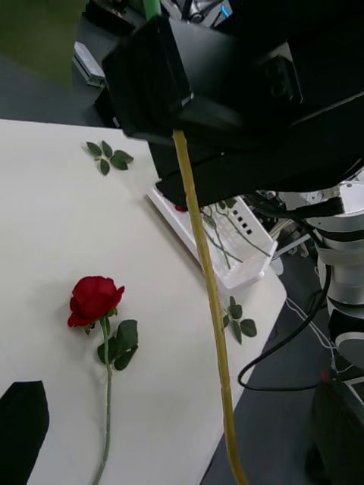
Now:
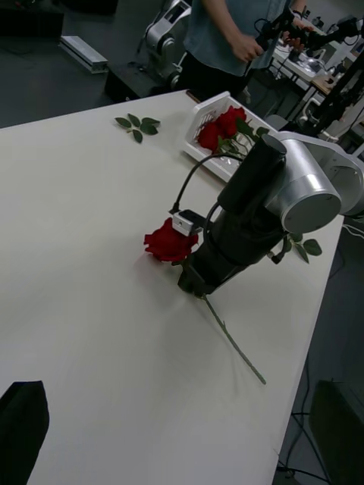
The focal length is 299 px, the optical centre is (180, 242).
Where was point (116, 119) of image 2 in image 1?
[87, 143]
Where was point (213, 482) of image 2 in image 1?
out of view
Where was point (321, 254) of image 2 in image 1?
[255, 336]
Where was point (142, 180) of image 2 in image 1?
[93, 216]
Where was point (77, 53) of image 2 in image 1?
[79, 60]
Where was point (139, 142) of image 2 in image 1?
[105, 174]
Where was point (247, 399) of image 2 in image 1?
out of view
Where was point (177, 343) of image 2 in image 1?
[68, 424]
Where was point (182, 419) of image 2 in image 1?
out of view
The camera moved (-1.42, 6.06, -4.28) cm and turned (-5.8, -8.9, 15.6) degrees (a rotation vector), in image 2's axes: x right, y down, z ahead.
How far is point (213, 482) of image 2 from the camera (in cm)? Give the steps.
Same point in image 1: out of view, so can't triangulate
Depth ≈ 36.5 cm
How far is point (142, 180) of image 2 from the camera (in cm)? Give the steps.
Same point in image 1: (93, 216)
Lens distortion: small
Corrected for the turn = (93, 216) rotated by (5.8, 8.9, -15.6) degrees = (133, 205)
Shift in y = 205 - 180 = 25 px
Pixels from centre = 205 - 242 = -37 px
Depth = (focal length · move down - pixels from centre · move ahead) / shift = (299 · 6.06 - (-37) · (-4.28)) / 25 = (1811.94 - 158.36) / 25 = 1653.58 / 25 = 66.1 cm
